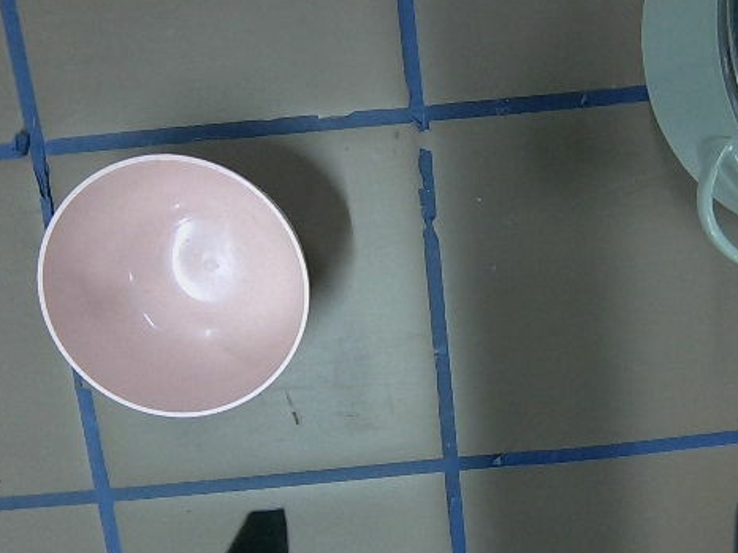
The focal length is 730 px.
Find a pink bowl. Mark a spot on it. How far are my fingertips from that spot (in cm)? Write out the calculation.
Where the fingertips would meet: pixel (506, 525), depth ≈ 16.0 cm
Pink bowl: pixel (171, 274), depth ≈ 46.4 cm
Forward = object depth - fingertip depth = 46.4 - 16.0 = 30.4 cm
Right of the fingertips ≈ -18.9 cm
Down from the fingertips ≈ -4.8 cm
Straight-line distance = √(forward² + right² + down²) = √(30.4² + (-18.9)² + (-4.8)²) = 36.1 cm
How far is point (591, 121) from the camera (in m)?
0.459
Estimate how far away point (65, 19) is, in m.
0.438
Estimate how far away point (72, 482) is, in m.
0.500
